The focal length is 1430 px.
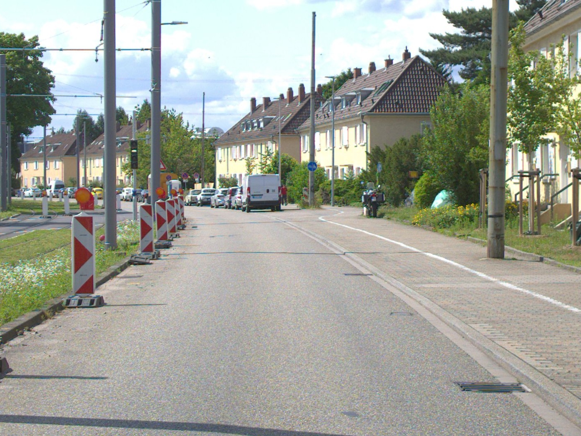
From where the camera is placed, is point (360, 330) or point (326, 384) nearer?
point (326, 384)

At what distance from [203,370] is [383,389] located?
64.8 inches

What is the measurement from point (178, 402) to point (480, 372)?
2937 mm

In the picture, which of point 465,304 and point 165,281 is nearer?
point 465,304

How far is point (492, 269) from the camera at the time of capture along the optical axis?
24.2m

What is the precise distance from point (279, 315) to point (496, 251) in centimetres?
1431

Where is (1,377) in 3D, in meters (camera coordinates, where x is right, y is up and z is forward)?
(-2.30, -1.26, 11.33)

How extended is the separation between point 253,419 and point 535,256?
64.0ft

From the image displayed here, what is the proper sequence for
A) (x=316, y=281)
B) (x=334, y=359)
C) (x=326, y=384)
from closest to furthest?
(x=326, y=384)
(x=334, y=359)
(x=316, y=281)

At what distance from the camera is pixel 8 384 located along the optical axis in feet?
35.4

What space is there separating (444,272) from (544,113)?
11.8 m

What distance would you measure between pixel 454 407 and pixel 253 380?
172cm

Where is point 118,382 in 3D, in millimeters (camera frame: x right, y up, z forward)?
(-1302, -1230, 10771)

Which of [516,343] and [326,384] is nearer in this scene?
[326,384]

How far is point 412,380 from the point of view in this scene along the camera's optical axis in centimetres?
1087

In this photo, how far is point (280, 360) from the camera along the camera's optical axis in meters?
11.9

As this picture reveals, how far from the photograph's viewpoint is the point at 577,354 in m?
12.3

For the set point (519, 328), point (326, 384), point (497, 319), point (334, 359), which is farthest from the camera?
point (497, 319)

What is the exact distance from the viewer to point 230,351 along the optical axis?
492 inches

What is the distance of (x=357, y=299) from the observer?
18082 millimetres

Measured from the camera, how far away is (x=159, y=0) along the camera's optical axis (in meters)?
60.4

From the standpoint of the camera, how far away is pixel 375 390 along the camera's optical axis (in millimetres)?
10287

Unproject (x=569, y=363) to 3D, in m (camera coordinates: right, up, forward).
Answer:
(2.27, -1.18, 11.68)
